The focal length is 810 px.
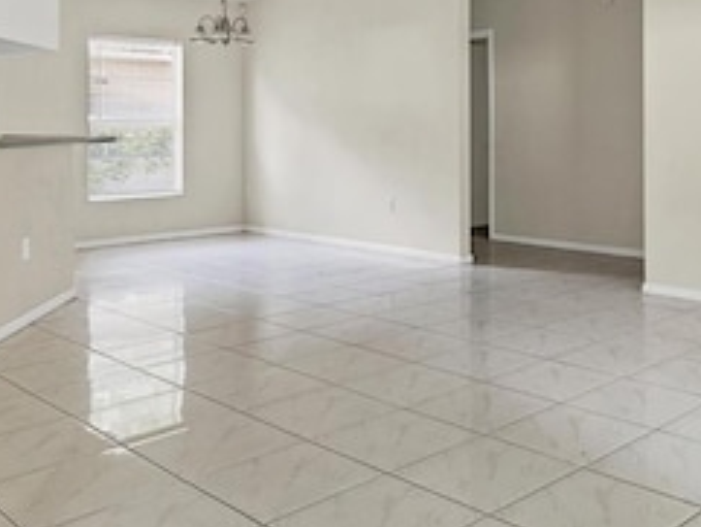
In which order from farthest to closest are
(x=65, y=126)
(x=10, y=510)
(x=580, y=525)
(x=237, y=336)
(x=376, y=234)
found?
1. (x=376, y=234)
2. (x=65, y=126)
3. (x=237, y=336)
4. (x=10, y=510)
5. (x=580, y=525)

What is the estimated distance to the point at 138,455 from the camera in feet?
11.1

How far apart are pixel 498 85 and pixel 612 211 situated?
6.24 feet

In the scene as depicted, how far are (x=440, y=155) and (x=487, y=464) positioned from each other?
14.5 ft

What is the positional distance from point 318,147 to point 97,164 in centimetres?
224

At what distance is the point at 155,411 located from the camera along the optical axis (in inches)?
152

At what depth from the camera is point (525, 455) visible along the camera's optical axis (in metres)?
3.09

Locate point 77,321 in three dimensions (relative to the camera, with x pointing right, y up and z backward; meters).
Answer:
(-1.60, -0.30, -5.60)

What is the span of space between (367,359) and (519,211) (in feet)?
14.1

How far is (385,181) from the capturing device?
7761 mm

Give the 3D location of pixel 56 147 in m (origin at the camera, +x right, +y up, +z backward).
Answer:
(-1.84, 0.81, -5.74)

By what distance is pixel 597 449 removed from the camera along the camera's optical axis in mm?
3086

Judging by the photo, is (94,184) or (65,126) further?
(94,184)

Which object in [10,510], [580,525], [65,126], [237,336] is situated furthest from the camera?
[65,126]

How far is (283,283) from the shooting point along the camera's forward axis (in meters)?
6.61

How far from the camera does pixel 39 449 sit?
11.6ft

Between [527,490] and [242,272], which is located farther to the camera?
[242,272]

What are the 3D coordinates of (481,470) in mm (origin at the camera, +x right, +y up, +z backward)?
(486, -713, -2998)

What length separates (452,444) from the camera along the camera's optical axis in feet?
10.7

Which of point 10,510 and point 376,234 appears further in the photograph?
point 376,234

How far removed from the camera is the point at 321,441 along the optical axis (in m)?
3.37

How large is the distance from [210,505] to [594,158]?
5500 millimetres

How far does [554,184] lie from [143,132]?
4.34m
